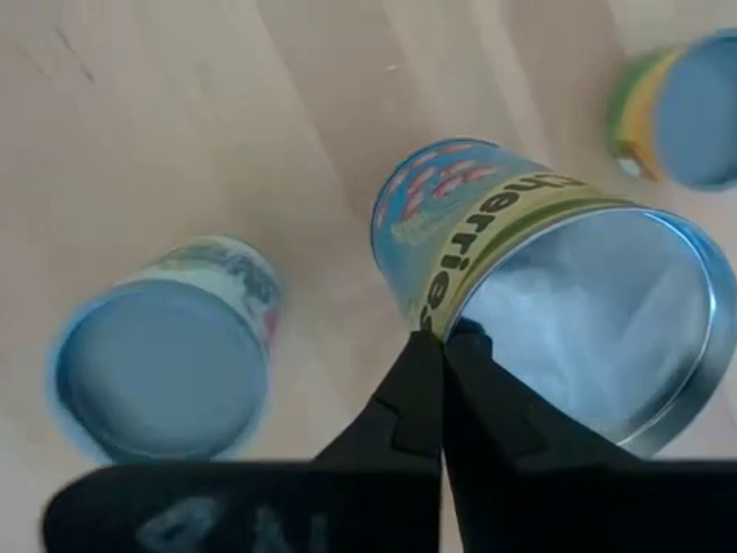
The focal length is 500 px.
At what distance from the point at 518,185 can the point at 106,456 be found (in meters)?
0.146

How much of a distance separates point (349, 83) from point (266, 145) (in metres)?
0.045

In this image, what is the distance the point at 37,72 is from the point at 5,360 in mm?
128

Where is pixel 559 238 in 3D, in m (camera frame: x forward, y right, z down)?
(0.113, 0.045, -0.009)

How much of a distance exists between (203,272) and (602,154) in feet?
0.615

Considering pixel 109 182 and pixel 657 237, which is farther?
pixel 109 182

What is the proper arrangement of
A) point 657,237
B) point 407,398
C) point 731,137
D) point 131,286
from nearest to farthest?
point 407,398
point 657,237
point 131,286
point 731,137

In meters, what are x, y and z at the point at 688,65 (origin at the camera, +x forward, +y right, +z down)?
(0.194, 0.130, -0.086)

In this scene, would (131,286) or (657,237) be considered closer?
(657,237)

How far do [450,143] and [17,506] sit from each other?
0.268 m

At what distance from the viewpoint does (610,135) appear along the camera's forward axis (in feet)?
0.739

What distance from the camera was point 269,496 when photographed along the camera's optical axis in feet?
0.109

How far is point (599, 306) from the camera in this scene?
12.0 cm

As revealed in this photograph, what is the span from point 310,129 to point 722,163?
0.177m

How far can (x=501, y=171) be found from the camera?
0.131 m

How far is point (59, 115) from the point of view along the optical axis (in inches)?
8.09

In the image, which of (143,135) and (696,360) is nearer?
(696,360)

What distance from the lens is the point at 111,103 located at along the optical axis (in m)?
0.206

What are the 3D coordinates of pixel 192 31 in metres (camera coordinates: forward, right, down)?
(0.202, -0.072, -0.101)

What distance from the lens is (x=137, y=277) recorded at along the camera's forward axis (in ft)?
0.495

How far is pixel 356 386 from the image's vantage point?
24.7cm

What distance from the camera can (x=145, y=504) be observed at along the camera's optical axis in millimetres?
34

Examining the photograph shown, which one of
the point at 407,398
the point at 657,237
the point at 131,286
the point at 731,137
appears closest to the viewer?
the point at 407,398
